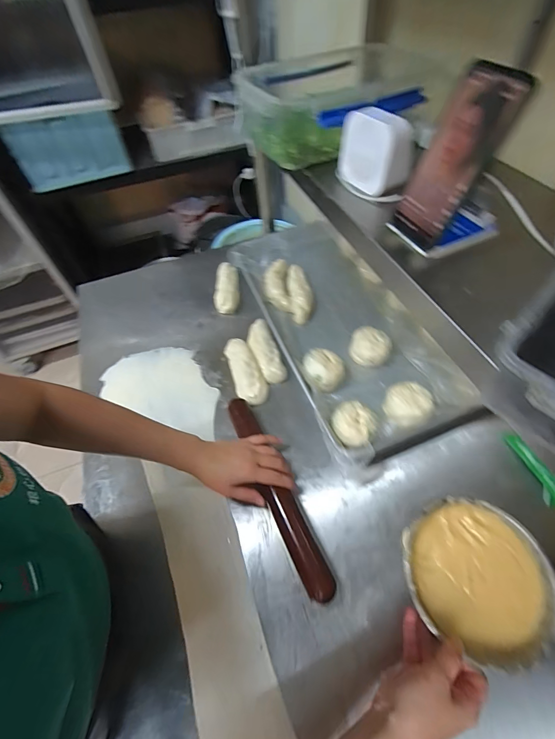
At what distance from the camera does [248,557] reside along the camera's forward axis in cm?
49.9

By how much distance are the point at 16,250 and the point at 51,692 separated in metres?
1.650

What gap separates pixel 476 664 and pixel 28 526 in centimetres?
44.8

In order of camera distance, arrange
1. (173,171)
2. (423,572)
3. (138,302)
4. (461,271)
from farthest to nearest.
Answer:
1. (173,171)
2. (138,302)
3. (423,572)
4. (461,271)

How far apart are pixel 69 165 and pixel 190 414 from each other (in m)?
1.294

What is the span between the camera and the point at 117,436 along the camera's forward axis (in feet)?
1.491

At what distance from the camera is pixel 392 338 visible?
67.4 cm

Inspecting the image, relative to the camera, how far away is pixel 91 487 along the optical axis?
22.38 inches

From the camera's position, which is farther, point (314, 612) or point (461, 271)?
point (314, 612)

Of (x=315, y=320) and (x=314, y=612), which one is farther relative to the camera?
(x=315, y=320)

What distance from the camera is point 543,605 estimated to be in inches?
15.44

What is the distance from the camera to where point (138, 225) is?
6.887 feet

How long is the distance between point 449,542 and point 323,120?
0.608m

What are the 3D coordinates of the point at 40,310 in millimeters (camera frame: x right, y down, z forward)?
(-1107, -279, 1600)

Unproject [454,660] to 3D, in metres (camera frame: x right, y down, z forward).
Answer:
(0.177, 0.291, 0.345)

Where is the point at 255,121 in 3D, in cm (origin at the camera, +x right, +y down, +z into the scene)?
(-3.8, -42.0, 56.1)

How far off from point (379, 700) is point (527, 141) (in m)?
0.684

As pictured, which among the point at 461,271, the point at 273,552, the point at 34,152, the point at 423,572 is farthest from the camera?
the point at 34,152

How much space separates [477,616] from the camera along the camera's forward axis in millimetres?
401

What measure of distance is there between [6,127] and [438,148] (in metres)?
1.501

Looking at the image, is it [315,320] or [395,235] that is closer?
[395,235]

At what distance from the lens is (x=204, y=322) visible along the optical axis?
797 mm

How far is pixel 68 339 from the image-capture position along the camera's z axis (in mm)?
1718
